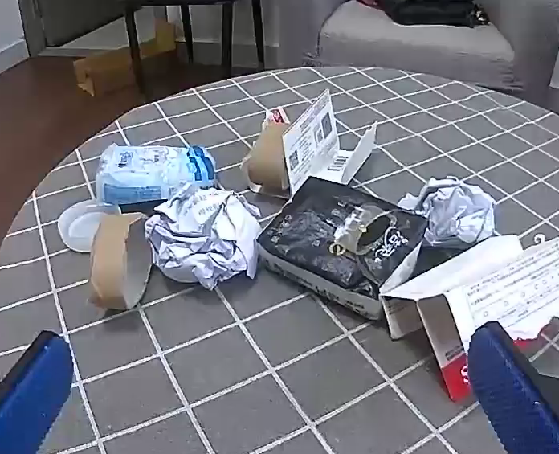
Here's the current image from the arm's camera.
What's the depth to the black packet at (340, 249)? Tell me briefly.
Close to 9.3 inches.
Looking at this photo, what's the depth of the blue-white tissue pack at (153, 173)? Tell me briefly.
Roughly 11.4 inches from the viewpoint.
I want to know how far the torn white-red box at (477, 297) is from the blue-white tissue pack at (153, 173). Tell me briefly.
approx 7.8 inches
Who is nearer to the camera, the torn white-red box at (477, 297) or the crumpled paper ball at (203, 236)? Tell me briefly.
The torn white-red box is closest.
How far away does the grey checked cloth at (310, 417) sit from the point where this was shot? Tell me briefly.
7.6 inches or so.
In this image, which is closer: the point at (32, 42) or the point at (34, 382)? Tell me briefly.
It's the point at (34, 382).
